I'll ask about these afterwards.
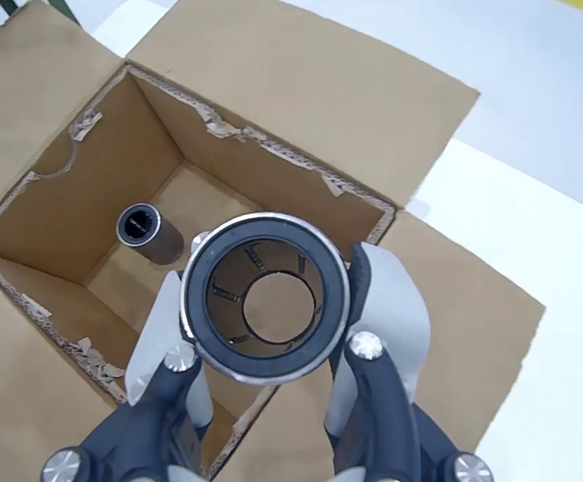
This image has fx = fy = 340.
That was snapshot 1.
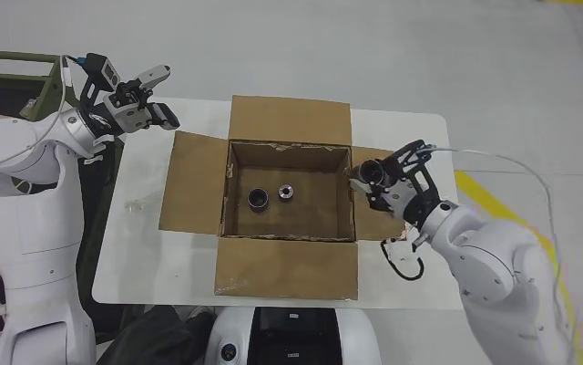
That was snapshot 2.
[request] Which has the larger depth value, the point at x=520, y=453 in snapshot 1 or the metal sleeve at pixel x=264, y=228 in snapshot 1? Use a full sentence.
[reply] As for the point at x=520, y=453 in snapshot 1 and the metal sleeve at pixel x=264, y=228 in snapshot 1, the farther away is the point at x=520, y=453 in snapshot 1.
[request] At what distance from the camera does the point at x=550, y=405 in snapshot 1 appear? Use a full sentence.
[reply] From the look of it, the point at x=550, y=405 in snapshot 1 is 0.324 m from the camera.
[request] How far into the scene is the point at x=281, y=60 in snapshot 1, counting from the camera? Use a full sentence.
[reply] The distance from the camera to the point at x=281, y=60 in snapshot 1 is 0.300 m.
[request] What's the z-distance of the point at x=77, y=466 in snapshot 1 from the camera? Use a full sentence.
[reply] The z-distance from the camera to the point at x=77, y=466 in snapshot 1 is 0.063 m.
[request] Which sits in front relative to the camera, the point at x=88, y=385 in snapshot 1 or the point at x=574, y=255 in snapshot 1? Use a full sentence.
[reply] Out of the point at x=88, y=385 in snapshot 1 and the point at x=574, y=255 in snapshot 1, closest to the camera is the point at x=88, y=385 in snapshot 1.
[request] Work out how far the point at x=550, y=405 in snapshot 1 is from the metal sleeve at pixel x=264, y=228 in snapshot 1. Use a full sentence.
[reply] The estimated distance from the metal sleeve at pixel x=264, y=228 in snapshot 1 to the point at x=550, y=405 in snapshot 1 is 0.395 m.
